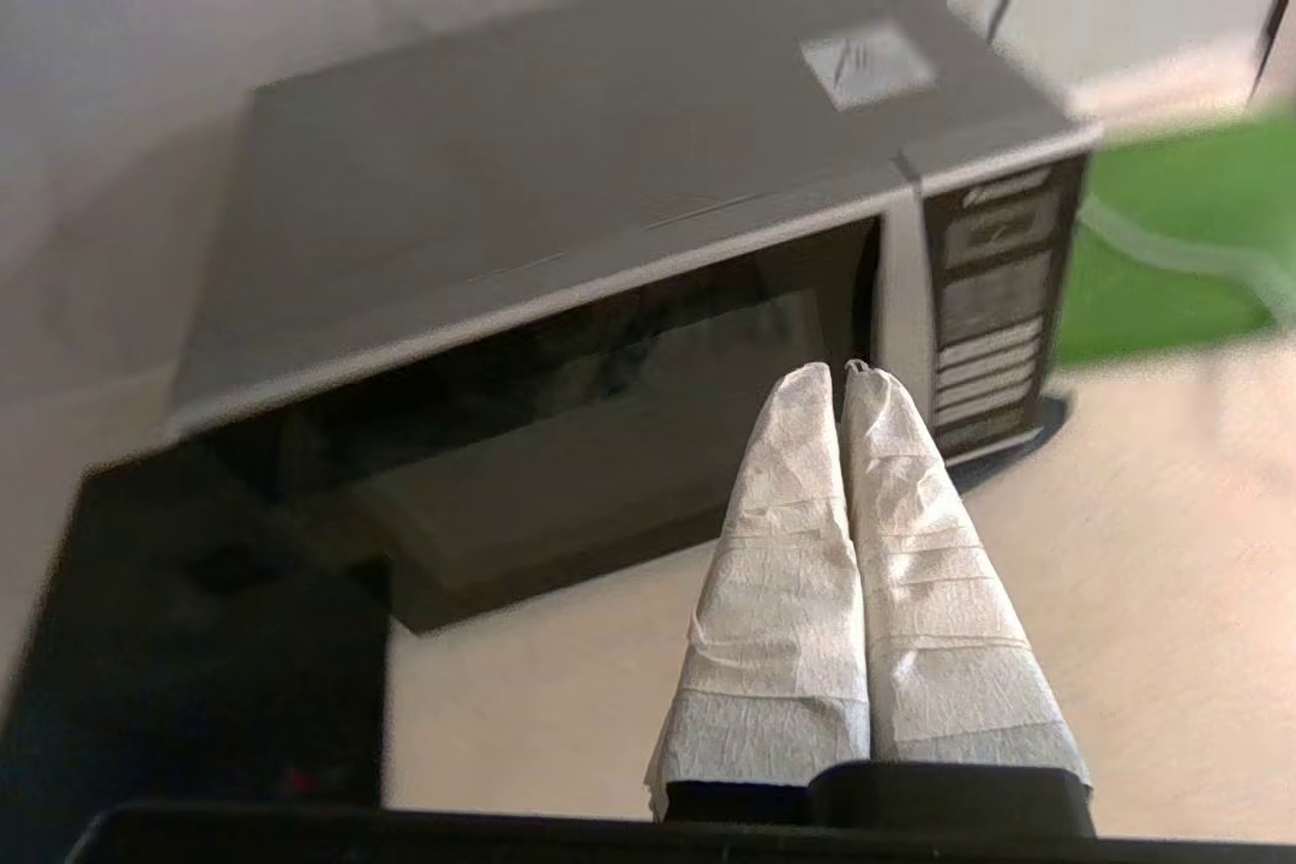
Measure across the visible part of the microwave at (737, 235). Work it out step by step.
True size ≈ 47.0 cm
Edges: (170, 413), (1088, 126)
Size in the image = √((1088 - 170)² + (413 - 126)²) = 962 px
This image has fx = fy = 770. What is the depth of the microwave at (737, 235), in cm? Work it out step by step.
Depth = focal length × true size / size in the image = 770 × 47.0 / 962 = 37.6 cm
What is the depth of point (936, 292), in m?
0.435
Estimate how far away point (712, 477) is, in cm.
53.3
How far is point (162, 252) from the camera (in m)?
0.743
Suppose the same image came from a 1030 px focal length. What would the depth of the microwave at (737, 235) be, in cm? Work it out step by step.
Depth = focal length × true size / size in the image = 1030 × 47.0 / 962 = 50.3 cm
